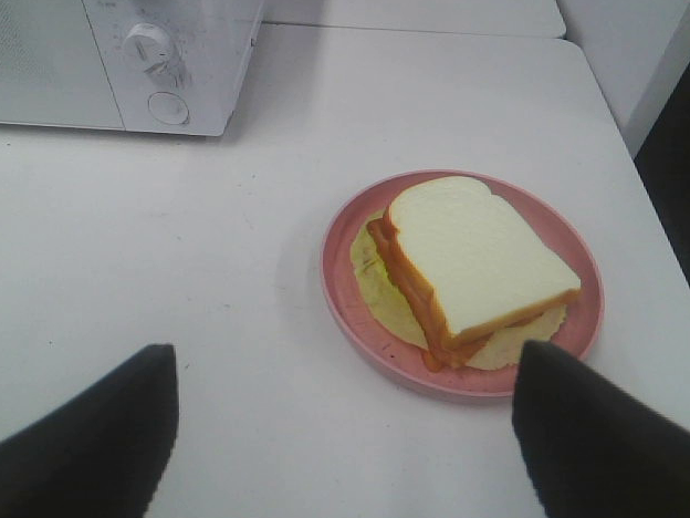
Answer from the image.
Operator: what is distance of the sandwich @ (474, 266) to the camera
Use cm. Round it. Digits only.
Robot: 38
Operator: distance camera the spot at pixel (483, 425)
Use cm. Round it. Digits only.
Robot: 37
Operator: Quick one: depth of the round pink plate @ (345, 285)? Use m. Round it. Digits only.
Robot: 0.42
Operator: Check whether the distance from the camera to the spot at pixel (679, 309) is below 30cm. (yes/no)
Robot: no
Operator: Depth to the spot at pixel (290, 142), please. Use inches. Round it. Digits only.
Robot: 21
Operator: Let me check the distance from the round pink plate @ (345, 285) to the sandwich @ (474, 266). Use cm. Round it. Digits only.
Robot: 10
